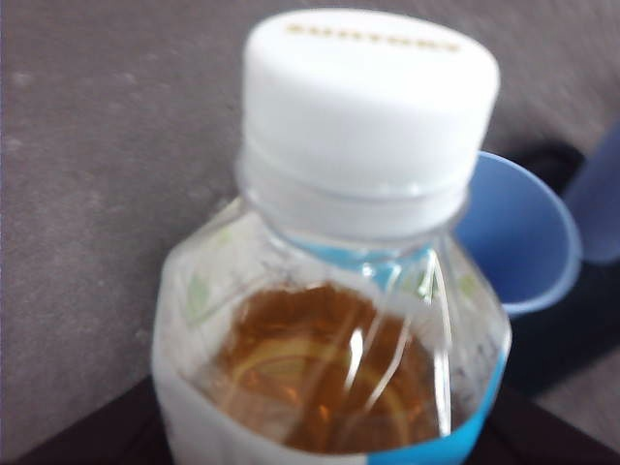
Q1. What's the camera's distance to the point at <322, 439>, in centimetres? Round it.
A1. 8 centimetres

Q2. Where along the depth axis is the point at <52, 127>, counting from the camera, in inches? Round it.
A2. 13 inches

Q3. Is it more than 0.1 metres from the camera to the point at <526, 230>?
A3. yes

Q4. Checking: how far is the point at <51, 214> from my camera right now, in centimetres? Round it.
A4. 30 centimetres

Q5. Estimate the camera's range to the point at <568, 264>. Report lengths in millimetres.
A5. 186 millimetres

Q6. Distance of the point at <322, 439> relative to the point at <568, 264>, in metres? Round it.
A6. 0.15 metres

